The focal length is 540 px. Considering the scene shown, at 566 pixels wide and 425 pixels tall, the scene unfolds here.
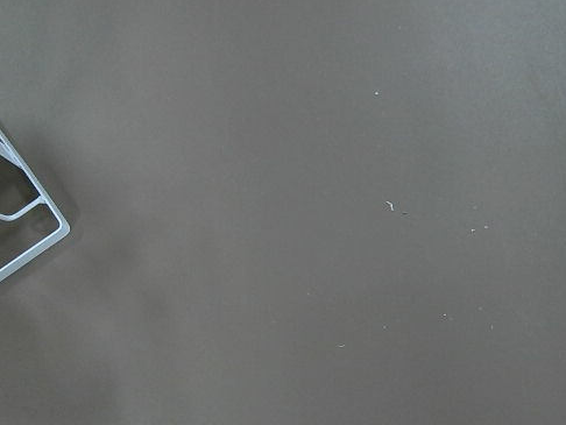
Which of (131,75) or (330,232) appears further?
(131,75)

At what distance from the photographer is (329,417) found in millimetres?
356

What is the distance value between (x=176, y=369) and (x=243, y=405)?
52 millimetres

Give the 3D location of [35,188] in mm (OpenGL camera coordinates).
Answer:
(-175, 17, -391)

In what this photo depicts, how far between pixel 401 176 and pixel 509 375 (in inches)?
6.18

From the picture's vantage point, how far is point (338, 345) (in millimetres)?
366

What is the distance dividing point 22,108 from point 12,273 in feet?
0.399

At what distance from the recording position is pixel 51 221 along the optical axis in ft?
1.262

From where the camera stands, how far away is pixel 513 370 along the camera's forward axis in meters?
0.362

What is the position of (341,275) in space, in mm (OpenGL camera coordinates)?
(41, -44, -377)

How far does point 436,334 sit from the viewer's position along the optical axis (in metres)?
0.368

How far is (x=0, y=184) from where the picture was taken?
392mm

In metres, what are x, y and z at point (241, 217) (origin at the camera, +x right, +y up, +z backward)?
(-0.029, -0.003, -0.388)

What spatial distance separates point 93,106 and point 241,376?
8.82 inches

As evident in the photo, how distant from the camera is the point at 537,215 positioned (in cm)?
38.7

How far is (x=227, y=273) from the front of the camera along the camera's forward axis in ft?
1.241

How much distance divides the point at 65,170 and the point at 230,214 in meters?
0.123

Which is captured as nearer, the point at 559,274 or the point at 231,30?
the point at 559,274

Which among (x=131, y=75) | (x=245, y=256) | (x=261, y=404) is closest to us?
(x=261, y=404)

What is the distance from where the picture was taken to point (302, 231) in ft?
1.263

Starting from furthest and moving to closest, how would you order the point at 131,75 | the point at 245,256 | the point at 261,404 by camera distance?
the point at 131,75 > the point at 245,256 > the point at 261,404

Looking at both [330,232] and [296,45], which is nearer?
[330,232]

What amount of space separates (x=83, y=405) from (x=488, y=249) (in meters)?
0.298
